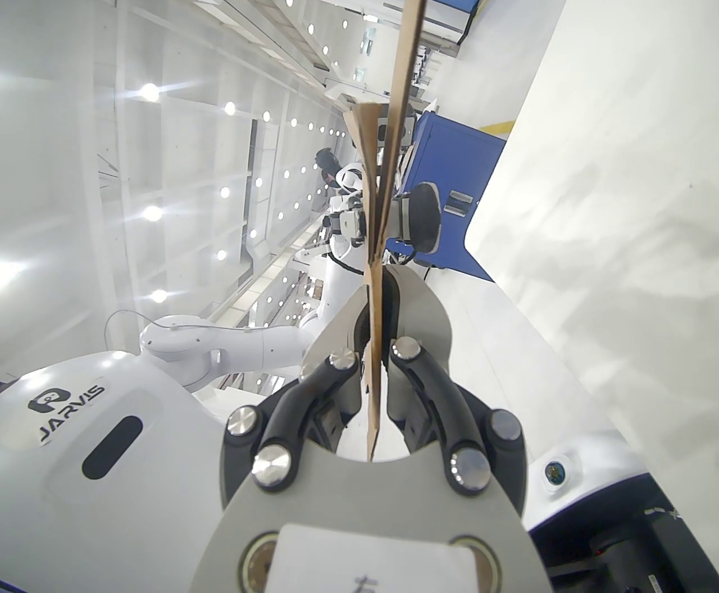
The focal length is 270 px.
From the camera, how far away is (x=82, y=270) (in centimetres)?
276.7

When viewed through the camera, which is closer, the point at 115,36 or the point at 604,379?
the point at 604,379

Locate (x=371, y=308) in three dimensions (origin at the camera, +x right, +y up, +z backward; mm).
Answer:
(1, -10, -109)

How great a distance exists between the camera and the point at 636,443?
19.5cm

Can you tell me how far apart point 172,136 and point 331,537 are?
485.0cm

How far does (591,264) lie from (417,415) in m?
0.310

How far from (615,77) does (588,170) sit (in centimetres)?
13.1

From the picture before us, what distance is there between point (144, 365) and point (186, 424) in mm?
101

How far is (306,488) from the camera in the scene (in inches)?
2.16

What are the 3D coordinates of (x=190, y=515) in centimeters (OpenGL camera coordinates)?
(-18.3, -23.5, -24.6)

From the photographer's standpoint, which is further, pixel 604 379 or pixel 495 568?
pixel 604 379

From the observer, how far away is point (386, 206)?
0.093m

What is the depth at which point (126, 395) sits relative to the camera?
0.275 meters

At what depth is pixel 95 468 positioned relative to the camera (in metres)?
0.216

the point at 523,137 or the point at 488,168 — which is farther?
the point at 488,168

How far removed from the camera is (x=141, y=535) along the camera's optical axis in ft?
0.693

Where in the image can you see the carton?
[400, 96]

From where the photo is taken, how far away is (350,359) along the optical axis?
8.5cm
